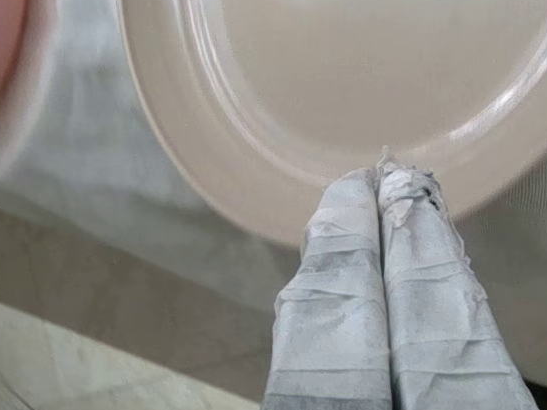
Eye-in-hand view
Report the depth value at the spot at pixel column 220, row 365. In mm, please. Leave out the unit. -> 971
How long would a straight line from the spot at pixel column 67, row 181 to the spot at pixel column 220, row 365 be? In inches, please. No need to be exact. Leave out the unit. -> 27
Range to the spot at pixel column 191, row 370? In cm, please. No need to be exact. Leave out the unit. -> 102
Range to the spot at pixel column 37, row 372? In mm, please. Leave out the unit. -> 1379
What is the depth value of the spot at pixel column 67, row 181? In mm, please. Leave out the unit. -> 337
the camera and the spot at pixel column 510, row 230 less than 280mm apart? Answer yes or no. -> yes
